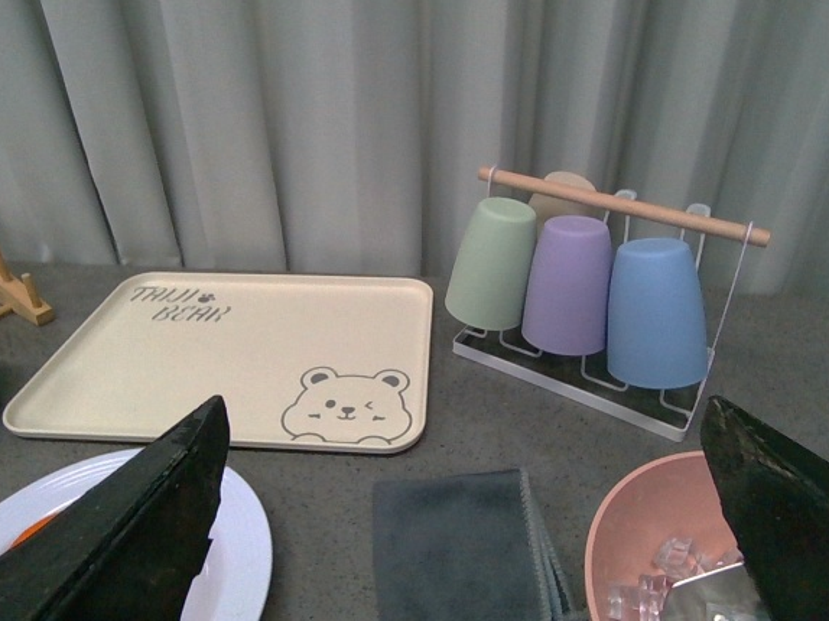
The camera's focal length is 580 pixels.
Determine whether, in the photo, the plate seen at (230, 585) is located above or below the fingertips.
below
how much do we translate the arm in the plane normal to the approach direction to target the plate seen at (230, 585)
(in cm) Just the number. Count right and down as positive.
-12.0, 28.0
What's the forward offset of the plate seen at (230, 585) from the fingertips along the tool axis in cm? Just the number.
14.1
